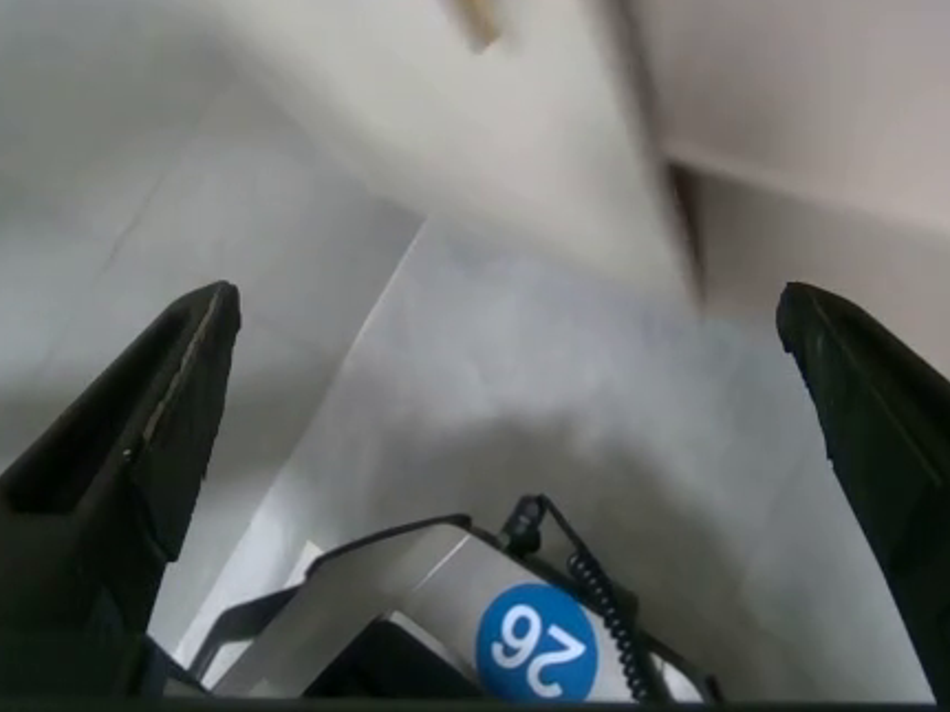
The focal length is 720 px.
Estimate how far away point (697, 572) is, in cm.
74.1
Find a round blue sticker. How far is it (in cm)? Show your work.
Position in the image: (538, 660)
Opposite edges: (477, 642), (594, 642)
Size in the image = 594 - 477 = 117 px
Actual size ≈ 9.3 cm
Depth = focal length · actual size / size in the image = 720 · 9.3 / 117 = 57.2 cm
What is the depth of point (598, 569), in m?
0.56
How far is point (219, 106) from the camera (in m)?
0.69
